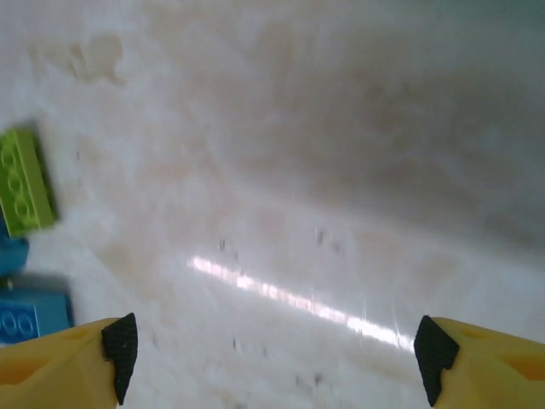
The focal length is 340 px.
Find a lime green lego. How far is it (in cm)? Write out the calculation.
Position in the image: (25, 204)
Endpoints: (6, 132), (33, 229)
Span in pixels = √((33 − 6)² + (229 − 132)²) = 101 px
Actual span ≈ 6.2 cm
Depth = focal length × actual span / span in pixels = 340 × 6.2 / 101 = 20.9 cm
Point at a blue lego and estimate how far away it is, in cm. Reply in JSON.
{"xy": [31, 313], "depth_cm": 20.5}
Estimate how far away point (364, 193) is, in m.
0.145
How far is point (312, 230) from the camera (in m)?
0.156
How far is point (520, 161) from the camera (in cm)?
12.3
